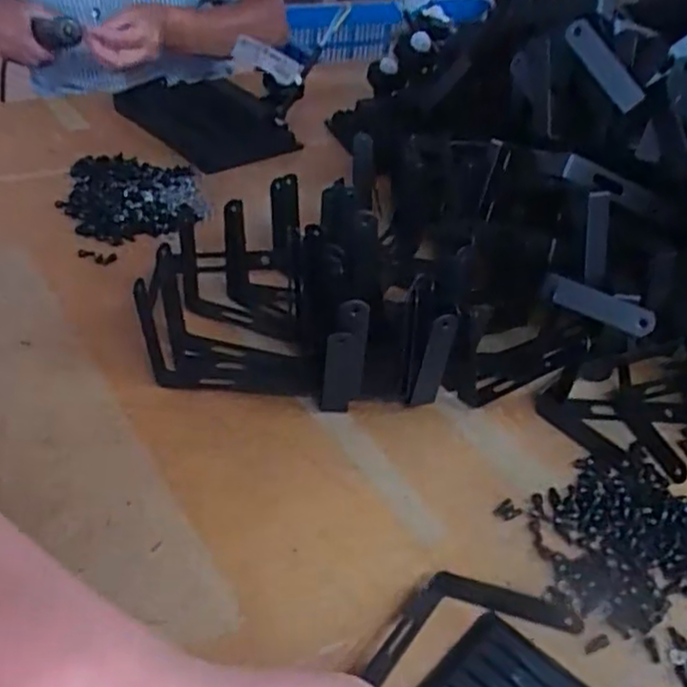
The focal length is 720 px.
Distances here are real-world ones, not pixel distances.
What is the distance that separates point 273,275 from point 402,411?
18.3cm

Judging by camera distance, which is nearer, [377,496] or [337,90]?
[377,496]

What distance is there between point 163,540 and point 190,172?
44.9 centimetres

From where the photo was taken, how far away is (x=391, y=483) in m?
0.465

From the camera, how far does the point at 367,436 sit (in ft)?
1.621

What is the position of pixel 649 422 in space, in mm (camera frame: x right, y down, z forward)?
(229, 59, 539)

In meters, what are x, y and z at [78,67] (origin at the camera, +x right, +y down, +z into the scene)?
(-0.369, -0.384, 1.015)

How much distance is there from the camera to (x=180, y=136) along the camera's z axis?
0.817m

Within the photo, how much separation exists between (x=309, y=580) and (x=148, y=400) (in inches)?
7.04

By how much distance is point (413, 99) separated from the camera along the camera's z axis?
0.821 m

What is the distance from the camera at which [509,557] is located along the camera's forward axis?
429mm

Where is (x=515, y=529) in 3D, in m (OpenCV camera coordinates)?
(0.107, 0.116, 0.447)

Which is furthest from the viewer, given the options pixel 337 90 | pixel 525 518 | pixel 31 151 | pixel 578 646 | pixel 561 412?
pixel 337 90

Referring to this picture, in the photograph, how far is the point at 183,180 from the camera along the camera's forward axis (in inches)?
29.02

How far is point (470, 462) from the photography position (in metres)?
0.488

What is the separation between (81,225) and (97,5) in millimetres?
538

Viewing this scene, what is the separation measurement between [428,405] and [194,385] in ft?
0.554

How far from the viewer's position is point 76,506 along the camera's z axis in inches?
16.75

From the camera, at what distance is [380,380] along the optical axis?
53.1cm

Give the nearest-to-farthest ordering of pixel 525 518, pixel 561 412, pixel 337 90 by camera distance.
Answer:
1. pixel 525 518
2. pixel 561 412
3. pixel 337 90

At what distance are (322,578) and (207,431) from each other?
13.4 centimetres

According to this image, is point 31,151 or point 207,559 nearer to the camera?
point 207,559

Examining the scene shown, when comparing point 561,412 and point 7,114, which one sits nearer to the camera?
point 561,412
